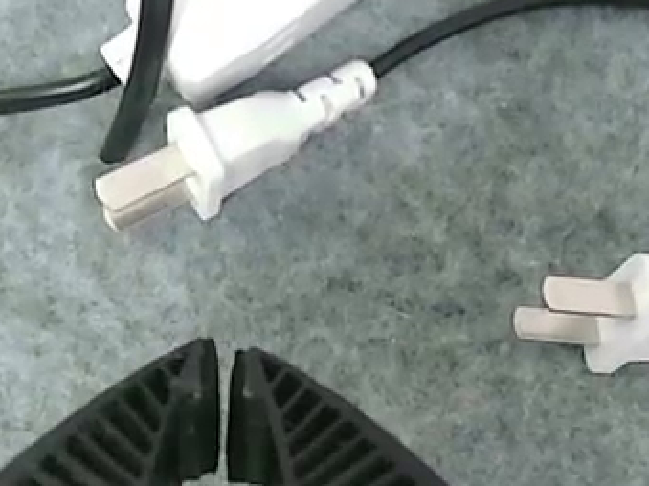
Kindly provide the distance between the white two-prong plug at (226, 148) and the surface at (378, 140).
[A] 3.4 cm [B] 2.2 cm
A
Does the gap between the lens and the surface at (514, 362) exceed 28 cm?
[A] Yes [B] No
B
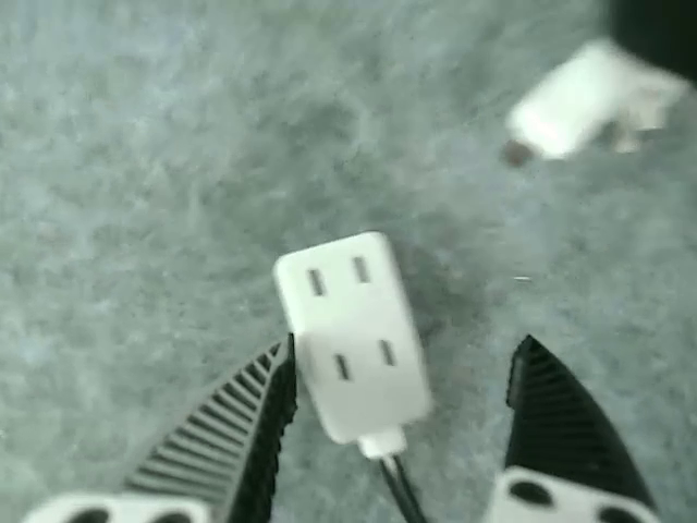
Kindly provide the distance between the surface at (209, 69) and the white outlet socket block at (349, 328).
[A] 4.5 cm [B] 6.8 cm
B
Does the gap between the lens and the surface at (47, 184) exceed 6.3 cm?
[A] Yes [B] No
A
